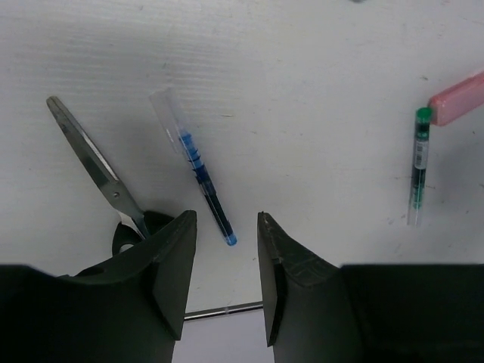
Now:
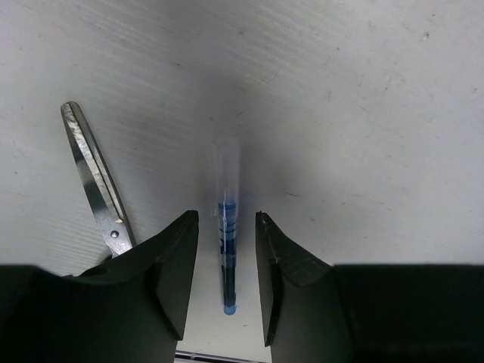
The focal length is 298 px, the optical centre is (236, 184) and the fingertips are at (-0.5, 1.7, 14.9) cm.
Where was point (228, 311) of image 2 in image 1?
[230, 242]
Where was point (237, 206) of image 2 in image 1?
[193, 137]
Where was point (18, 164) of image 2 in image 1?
[29, 161]
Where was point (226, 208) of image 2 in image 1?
[183, 139]
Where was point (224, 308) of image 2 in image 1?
[224, 238]
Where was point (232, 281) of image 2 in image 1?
[219, 208]
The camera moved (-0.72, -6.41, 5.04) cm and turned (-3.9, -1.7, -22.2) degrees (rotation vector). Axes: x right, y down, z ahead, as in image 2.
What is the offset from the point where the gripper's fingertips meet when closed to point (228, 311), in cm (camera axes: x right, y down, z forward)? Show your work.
Match in image 1: (230, 242)
Lens distortion: small
Without the rotation = (230, 242) rotated by (3.9, 1.7, 22.2) degrees = (221, 217)
Disparity in y = 217 - 311 = -94 px
Pixels from centre = 217 - 184 = 33 px
Depth = (focal length × move down - pixels from centre × move ahead) / disparity = (298 × (-6.41) - 33 × 5.04) / (-94) = (-1910.18 - 166.32) / (-94) = -2076.5 / (-94) = 22.1 cm
Right of the camera = (x - centre x) × depth / focal length = (228 - 236) × 22.1 / 298 = -0.6 cm
Down from the camera = (y - centre y) × depth / focal length = (311 - 184) × 22.1 / 298 = 9.4 cm
From the fingertips = (right, down, depth) - fingertips = (-0.6, 9.4, 22.1) - (-0.5, 1.7, 14.9) = (-0.1, 7.7, 7.2) cm
Would closing now pinch that exact spot? no
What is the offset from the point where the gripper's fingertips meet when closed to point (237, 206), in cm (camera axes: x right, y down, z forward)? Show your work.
Match in image 1: (193, 137)
Lens distortion: small
Without the rotation = (193, 137) rotated by (3.9, 1.7, 22.2) degrees = (226, 105)
Disparity in y = 105 - 206 = -101 px
Pixels from centre = 105 - 184 = -79 px
Depth = (focal length × move down - pixels from centre × move ahead) / disparity = (298 × (-6.41) - (-79) × 5.04) / (-101) = (-1910.18 - (-398.16)) / (-101) = -1512.02 / (-101) = 15.0 cm
Right of the camera = (x - centre x) × depth / focal length = (237 - 236) × 15.0 / 298 = 0.1 cm
Down from the camera = (y - centre y) × depth / focal length = (206 - 184) × 15.0 / 298 = 1.1 cm
From the fingertips = (right, down, depth) - fingertips = (0.1, 1.1, 15.0) - (-0.5, 1.7, 14.9) = (0.6, -0.6, 0.1) cm
Would closing now pinch that exact spot? yes
